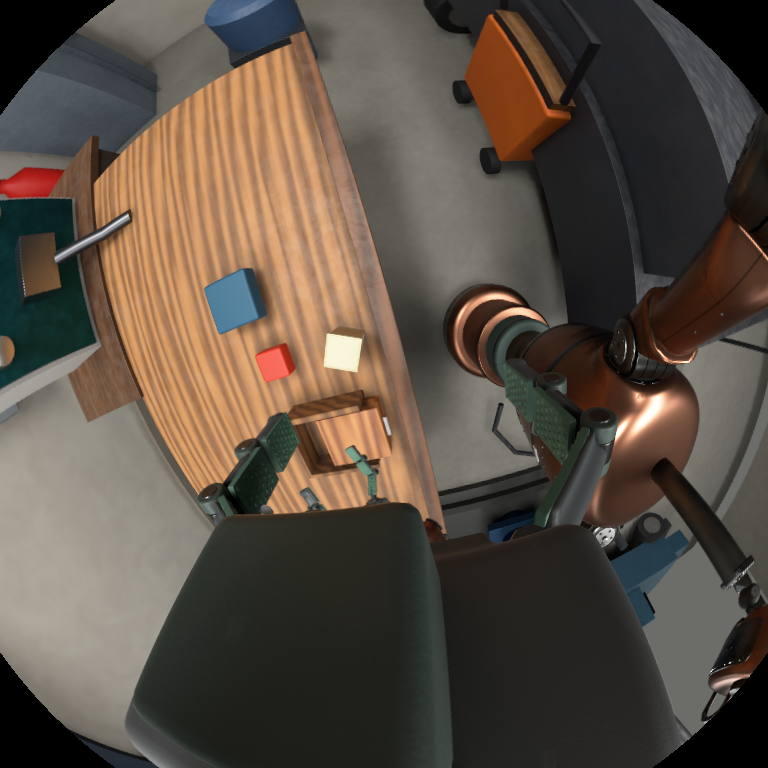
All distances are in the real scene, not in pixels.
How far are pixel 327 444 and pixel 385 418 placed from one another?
17.8cm

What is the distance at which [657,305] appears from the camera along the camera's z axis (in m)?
0.22

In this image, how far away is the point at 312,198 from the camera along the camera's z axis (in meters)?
0.61

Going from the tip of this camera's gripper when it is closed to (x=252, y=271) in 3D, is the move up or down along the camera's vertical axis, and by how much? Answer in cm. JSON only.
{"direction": "up", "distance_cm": 30.6}

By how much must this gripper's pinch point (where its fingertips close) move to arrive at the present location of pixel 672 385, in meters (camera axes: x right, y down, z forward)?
(0.480, -0.010, 0.126)

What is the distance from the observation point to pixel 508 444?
175.2 cm

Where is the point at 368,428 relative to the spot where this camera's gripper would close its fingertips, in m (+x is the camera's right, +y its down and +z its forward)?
(-0.048, 0.105, 0.568)

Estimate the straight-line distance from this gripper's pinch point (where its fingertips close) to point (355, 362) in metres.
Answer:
0.48

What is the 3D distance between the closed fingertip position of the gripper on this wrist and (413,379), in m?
1.53

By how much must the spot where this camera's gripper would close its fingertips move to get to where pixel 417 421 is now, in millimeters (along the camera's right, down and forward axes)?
(88, 93, 617)

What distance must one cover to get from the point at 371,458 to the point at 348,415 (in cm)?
14.9

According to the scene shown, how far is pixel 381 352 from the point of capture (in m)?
0.76

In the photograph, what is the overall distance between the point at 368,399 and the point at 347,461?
190 mm

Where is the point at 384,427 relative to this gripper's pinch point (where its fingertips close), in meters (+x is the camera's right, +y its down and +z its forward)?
(-0.005, 0.105, 0.589)

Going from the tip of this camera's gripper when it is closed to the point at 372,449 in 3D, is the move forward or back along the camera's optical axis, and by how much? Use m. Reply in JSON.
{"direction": "forward", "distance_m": 0.593}

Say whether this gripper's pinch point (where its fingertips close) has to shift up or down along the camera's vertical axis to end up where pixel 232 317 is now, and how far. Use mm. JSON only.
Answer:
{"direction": "up", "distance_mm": 184}

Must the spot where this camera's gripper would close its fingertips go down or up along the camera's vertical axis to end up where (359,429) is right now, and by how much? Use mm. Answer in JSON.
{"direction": "down", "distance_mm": 108}

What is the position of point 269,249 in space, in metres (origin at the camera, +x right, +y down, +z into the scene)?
(-0.308, -0.362, 0.659)

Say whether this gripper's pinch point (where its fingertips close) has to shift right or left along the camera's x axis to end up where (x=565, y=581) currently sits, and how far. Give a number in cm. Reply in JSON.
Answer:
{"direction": "right", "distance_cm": 2.2}

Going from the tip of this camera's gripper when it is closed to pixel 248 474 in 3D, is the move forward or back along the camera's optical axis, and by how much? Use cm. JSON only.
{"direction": "back", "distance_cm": 4.9}
